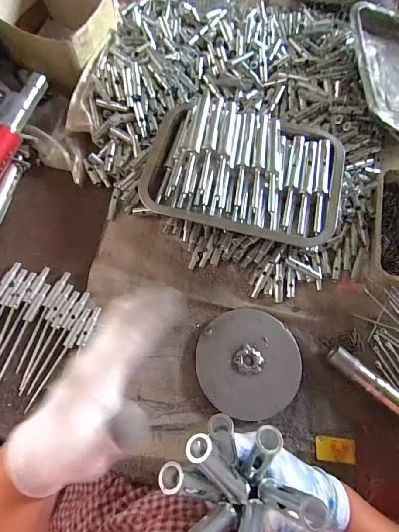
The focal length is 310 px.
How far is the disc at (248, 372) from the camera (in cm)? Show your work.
Endpoints: (248, 308), (248, 421)
Physical span ≈ 13.8 cm
Apparent span = 421 - 308 = 113 px
Depth = focal length · physical span / apparent span = 310 · 13.8 / 113 = 37.9 cm
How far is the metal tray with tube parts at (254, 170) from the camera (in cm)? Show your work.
Endpoints: (150, 148), (341, 193)
Physical span ≈ 27.0 cm
Apparent span = √((341 - 150)² + (193 - 148)²) = 196 px
Depth = focal length · physical span / apparent span = 310 · 27.0 / 196 = 42.7 cm
